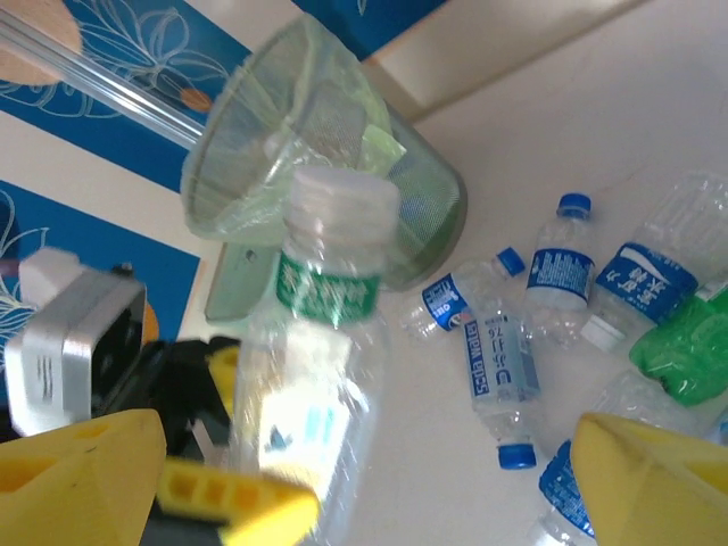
Question: A person stands across from the camera looking straight at it. To that person, is the ribbed white cap seen at x=332, y=199 on the left or right side of the green bottle seen at x=684, y=353?
A) left
B) right
Answer: B) right

Question: Using a depth slice that isolates whichever of the green bottle seen at x=684, y=353 and the ribbed white cap seen at x=332, y=199 is nearer, would the slice contain the ribbed white cap seen at x=332, y=199?
A) yes
B) no
Answer: A) yes

